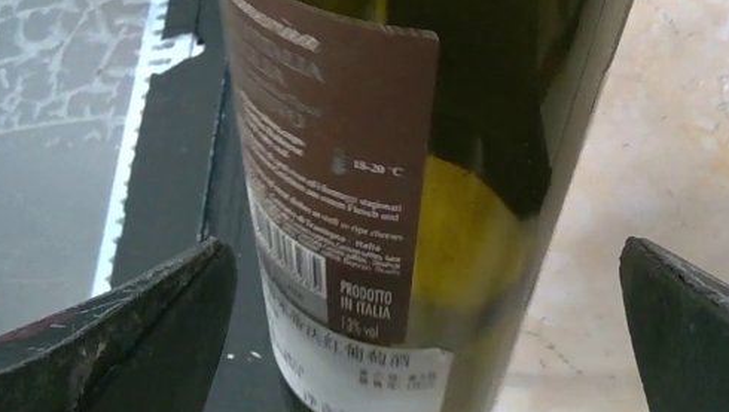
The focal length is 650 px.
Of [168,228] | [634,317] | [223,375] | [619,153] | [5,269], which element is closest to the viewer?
[634,317]

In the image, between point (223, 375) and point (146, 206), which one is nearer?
point (223, 375)

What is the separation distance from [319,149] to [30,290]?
0.34m

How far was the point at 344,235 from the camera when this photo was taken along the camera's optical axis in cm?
11.9

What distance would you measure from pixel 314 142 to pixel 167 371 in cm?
4.9

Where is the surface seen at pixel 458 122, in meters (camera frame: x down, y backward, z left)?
(-0.013, -0.099, -0.015)

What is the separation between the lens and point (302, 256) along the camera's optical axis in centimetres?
13.0

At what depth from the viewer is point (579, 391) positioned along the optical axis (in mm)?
261

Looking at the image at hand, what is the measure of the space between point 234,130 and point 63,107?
128 mm

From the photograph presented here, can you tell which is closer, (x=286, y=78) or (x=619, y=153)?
(x=286, y=78)

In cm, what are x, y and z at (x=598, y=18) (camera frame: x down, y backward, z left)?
(-2.9, -9.5, -3.6)

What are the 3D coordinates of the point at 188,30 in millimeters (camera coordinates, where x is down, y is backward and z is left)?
(-107, -400, 106)

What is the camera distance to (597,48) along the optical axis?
10.0 cm

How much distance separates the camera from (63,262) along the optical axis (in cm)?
38.5

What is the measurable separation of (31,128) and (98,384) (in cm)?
37.9

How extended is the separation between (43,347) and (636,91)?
10.47 inches

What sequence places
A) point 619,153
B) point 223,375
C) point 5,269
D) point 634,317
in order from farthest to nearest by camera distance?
point 5,269
point 223,375
point 619,153
point 634,317

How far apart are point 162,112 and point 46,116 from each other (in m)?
0.09

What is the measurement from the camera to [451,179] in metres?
0.11

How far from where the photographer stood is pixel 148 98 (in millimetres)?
395

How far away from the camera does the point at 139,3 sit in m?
0.42

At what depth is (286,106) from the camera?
0.10 m

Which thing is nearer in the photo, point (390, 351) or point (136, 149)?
point (390, 351)
